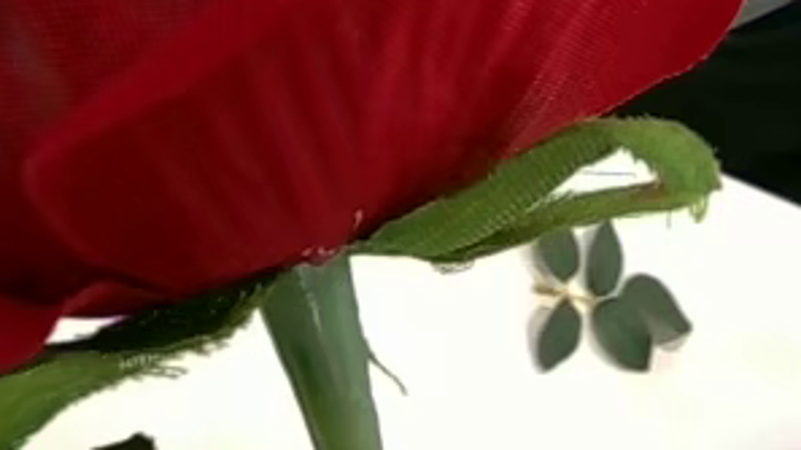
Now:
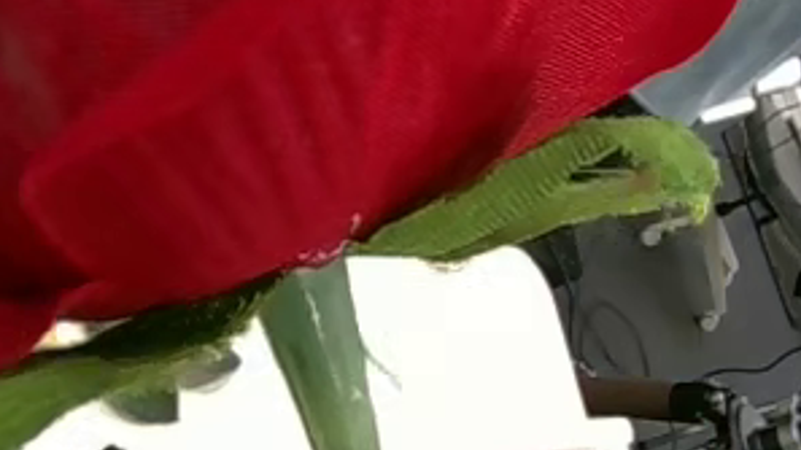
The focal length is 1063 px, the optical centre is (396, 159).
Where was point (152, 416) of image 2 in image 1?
[635, 363]
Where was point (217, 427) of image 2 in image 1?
[676, 380]
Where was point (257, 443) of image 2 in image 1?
[704, 398]
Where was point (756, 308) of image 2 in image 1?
out of view
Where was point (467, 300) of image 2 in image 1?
out of view
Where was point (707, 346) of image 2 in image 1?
out of view
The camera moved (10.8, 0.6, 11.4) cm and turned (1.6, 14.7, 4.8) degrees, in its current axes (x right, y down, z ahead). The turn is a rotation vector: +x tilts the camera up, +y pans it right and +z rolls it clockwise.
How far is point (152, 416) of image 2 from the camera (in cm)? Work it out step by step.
Match in image 1: (635, 363)
Lens distortion: small
Without the rotation = (635, 363) rotated by (-1.6, -14.7, -4.8) degrees = (376, 379)
Parallax in x = 376 - 152 = 224 px
Pixels from centre = 376 - 396 = -20 px
Depth = (focal length * move right - pixels from centre * move ahead) / parallax = (1063 * 10.8 - (-20) * 11.4) / 224 = (11480.4 - (-228)) / 224 = 11708.4 / 224 = 52.3 cm
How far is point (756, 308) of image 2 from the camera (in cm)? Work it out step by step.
Match in image 1: out of view, so can't triangulate
Estimated depth ≈ 388.6 cm
